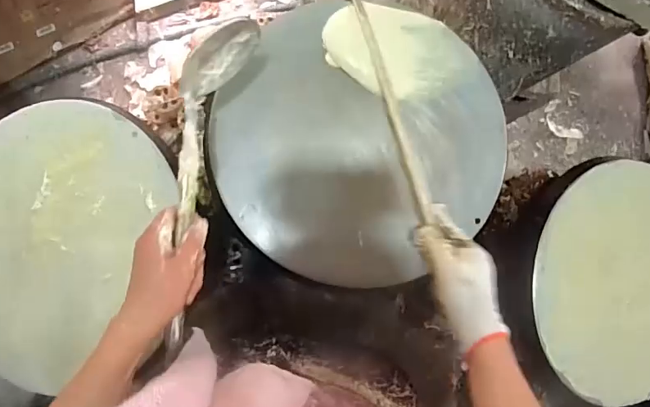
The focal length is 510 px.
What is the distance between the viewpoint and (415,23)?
64.4 cm

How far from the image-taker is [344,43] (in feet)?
2.06

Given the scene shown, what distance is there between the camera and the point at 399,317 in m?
1.38

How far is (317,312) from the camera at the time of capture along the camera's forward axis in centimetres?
134.1

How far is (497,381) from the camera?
46.8 centimetres

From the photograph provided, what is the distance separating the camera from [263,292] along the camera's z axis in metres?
1.32

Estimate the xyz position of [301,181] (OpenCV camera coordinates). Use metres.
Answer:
(-0.029, -0.027, 0.617)

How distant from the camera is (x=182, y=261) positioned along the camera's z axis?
427 mm

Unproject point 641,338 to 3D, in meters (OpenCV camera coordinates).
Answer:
(0.490, 0.200, 0.649)

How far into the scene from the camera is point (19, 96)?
4.271 ft

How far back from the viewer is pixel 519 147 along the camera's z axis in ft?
4.75

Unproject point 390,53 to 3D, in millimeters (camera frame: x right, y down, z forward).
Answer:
(81, -195, 627)
